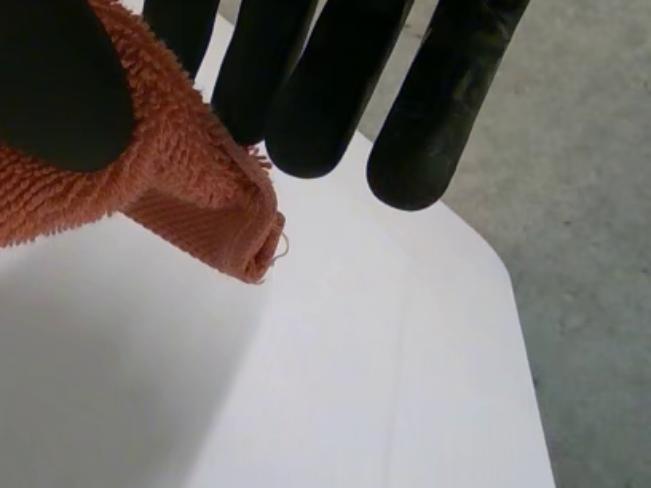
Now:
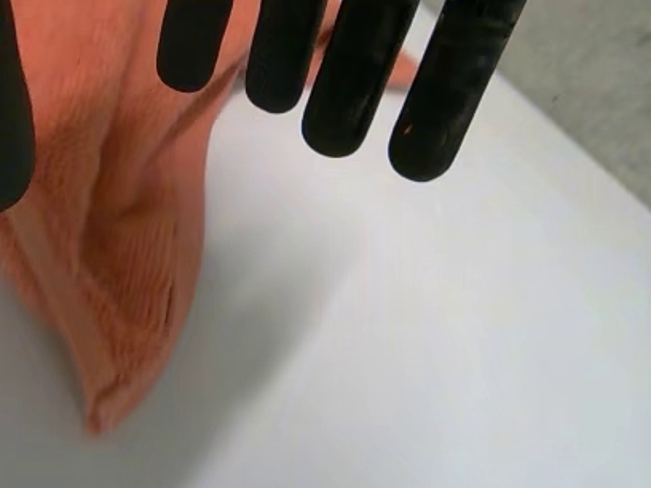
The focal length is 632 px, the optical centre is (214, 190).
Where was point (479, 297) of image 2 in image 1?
[218, 299]
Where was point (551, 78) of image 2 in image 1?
hidden
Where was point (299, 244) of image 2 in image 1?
[0, 274]
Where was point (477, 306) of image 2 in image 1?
[215, 310]
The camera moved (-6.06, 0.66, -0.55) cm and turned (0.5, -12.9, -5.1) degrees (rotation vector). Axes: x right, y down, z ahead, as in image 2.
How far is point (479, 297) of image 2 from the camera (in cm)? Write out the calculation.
In image 1: (218, 299)
Lens distortion: small
Corrected for the turn = (218, 299) rotated by (-0.5, 12.9, 5.1) degrees = (352, 314)
Disparity in x = 352 - 479 = -127 px
Pixels from centre = 352 - 214 = 138 px
Depth = (focal length * move right - pixels from centre * move ahead) / disparity = (632 * (-6.06) - 138 * (-0.55)) / (-127) = (-3829.92 - (-75.9)) / (-127) = -3754.02 / (-127) = 29.6 cm
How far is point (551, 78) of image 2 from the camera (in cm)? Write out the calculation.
In image 1: hidden, so can't triangulate
Depth by eye ≈ 61.0 cm
